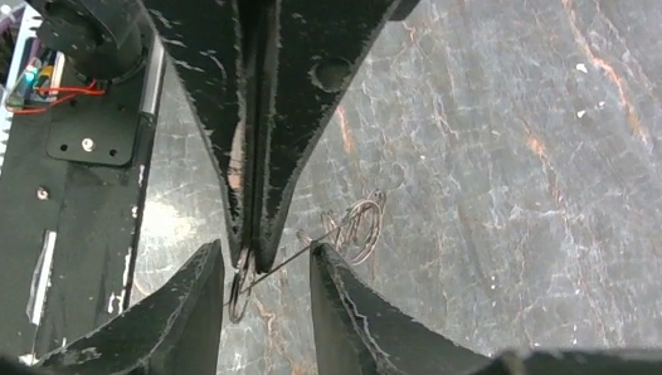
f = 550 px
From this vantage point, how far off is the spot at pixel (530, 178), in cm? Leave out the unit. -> 49.3
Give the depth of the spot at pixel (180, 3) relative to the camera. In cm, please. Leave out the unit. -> 9.0
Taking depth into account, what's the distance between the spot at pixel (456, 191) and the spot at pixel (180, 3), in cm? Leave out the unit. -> 41.0
